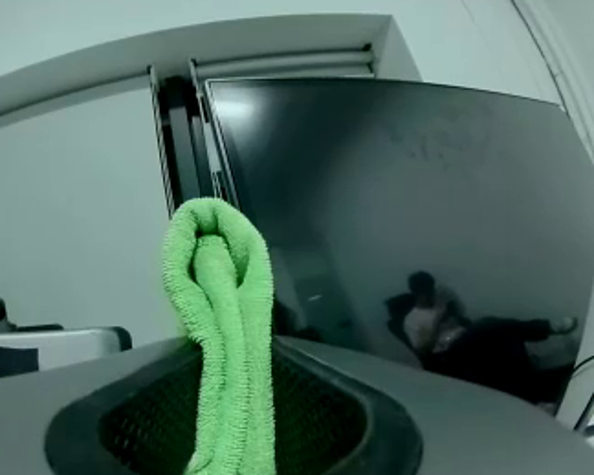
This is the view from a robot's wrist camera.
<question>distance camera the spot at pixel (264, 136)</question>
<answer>14.4 cm</answer>
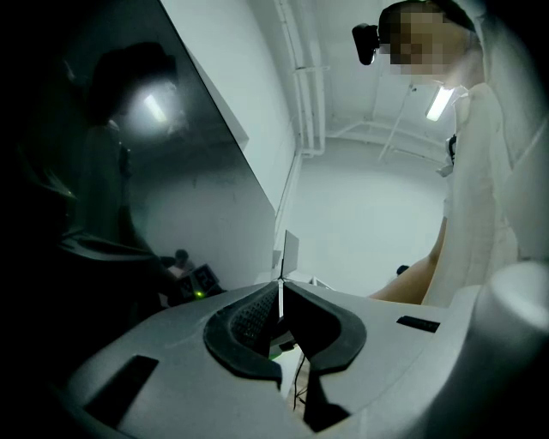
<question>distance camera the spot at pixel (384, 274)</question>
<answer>154.4 cm</answer>
